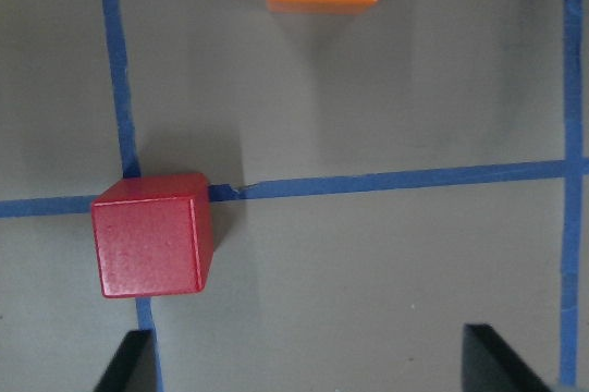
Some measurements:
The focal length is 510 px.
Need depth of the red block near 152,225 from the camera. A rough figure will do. About 9 inches from the camera.
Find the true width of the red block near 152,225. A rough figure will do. Somewhere near 2 inches.
